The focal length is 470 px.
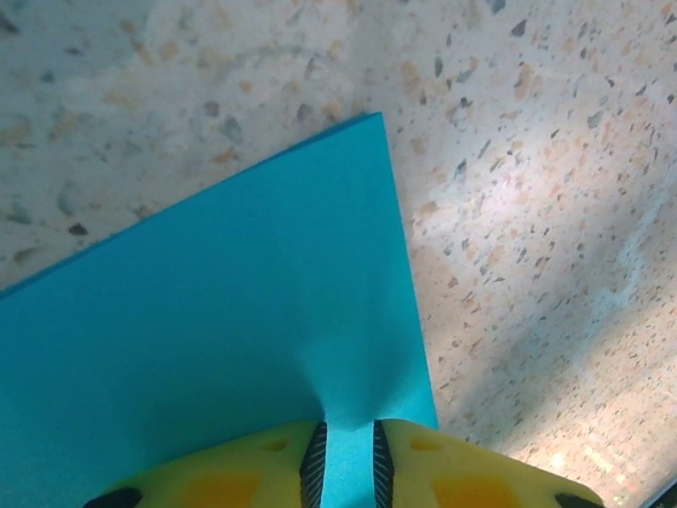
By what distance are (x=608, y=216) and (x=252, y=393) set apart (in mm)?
95

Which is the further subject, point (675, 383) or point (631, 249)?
point (675, 383)

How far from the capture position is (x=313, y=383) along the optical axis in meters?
0.082

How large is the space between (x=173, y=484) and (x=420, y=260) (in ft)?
0.173

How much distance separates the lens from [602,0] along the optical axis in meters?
0.079

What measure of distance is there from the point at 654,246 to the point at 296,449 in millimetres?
125

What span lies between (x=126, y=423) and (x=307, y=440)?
28 mm

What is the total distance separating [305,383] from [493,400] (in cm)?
7.0

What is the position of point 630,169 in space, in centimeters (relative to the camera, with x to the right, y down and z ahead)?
(6.9, -2.0, 11.0)

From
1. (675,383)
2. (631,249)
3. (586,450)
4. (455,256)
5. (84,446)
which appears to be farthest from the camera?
(675,383)

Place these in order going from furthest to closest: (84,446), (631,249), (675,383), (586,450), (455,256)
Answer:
(675,383)
(586,450)
(631,249)
(455,256)
(84,446)

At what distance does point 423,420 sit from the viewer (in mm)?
108

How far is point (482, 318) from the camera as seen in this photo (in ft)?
0.344

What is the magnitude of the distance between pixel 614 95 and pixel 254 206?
78 mm

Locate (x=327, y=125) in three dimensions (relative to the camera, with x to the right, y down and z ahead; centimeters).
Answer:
(-0.1, -1.7, 6.2)

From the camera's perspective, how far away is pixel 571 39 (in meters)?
0.080

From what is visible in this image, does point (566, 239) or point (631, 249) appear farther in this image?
point (631, 249)

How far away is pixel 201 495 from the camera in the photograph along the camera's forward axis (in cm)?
6.5

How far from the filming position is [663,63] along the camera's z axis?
97mm

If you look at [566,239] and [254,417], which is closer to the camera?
[254,417]

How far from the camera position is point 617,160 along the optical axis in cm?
10.5

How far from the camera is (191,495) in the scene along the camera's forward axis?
0.064 m

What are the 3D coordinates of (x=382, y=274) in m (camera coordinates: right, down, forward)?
(0.007, 0.003, 0.079)
